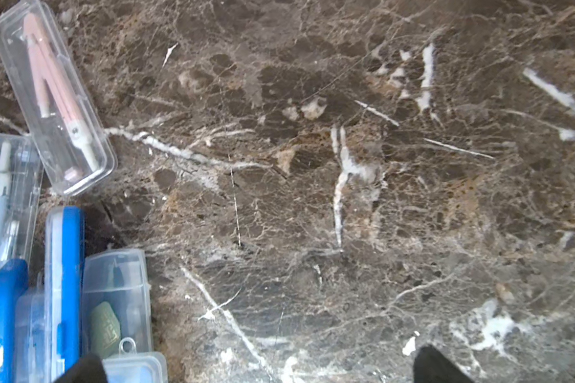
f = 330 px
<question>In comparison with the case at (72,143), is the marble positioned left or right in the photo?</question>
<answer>right</answer>
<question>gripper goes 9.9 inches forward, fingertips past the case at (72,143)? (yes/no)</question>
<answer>yes</answer>
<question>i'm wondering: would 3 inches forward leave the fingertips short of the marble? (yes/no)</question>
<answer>yes</answer>
